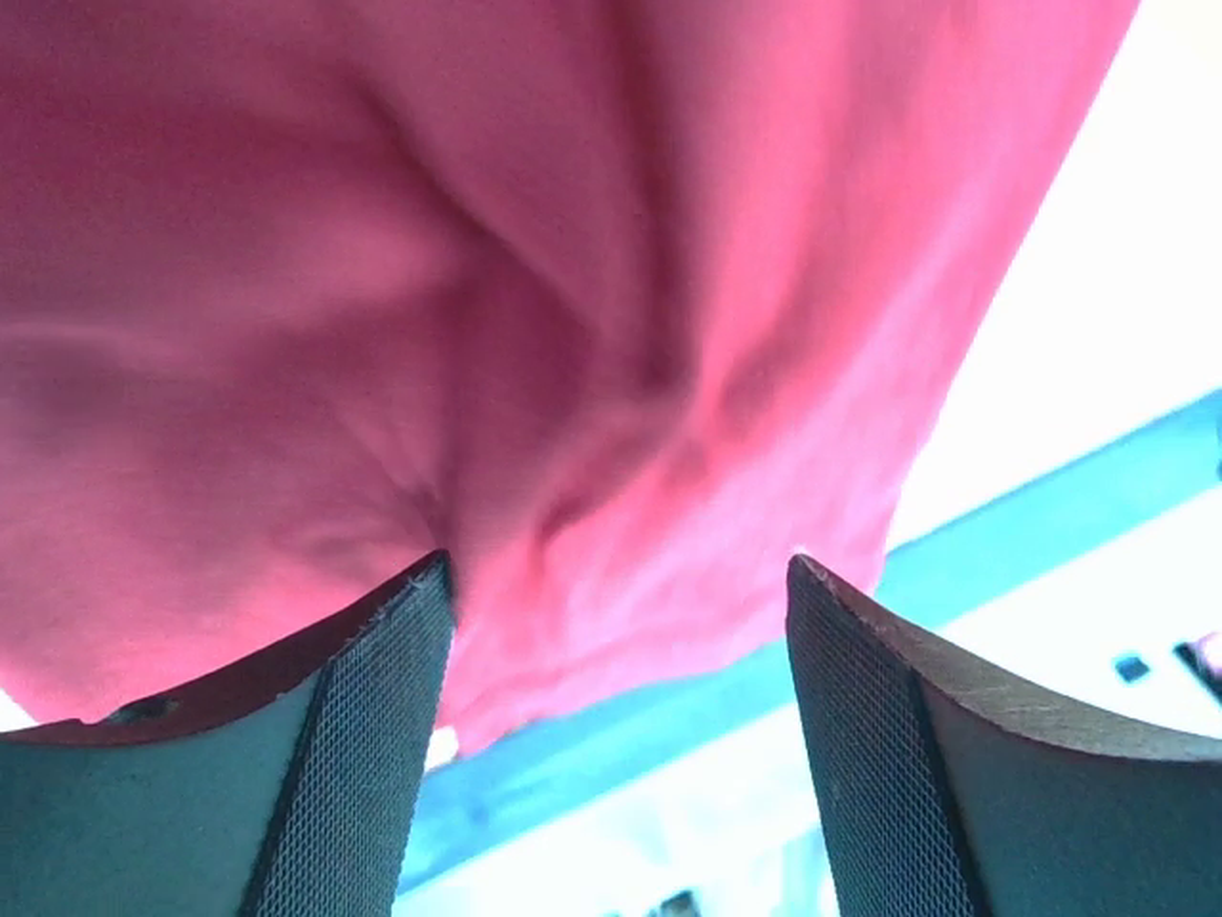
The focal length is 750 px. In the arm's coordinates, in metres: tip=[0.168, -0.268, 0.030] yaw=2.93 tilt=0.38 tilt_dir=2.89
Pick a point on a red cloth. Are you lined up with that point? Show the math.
Red cloth: pixel (592, 297)
Going straight down, the gripper lands at: (587, 498)
Error right in the picture ≈ 0.003 m
Error up in the picture ≈ 0.051 m
Picture right, in the arm's axes = (cos(yaw), sin(yaw)) = (cos(2.93), sin(2.93)) = (-0.978, 0.210)
Picture up, in the arm's axes = (-sin(yaw), cos(yaw)) = (-0.210, -0.978)
Move = error right × picture right + error up × picture up = 0.003 × (-0.978, 0.210) + 0.051 × (-0.210, -0.978) = (-0.014, -0.049) m
New position = tip + move = (0.168, -0.268) + (-0.014, -0.049) = (0.154, -0.317) m
Length of the move = √((-0.014)² + (-0.049)²) = 0.051 m
Lined up (within 0.02 m)? 0.051 ≥ 0.02, so no
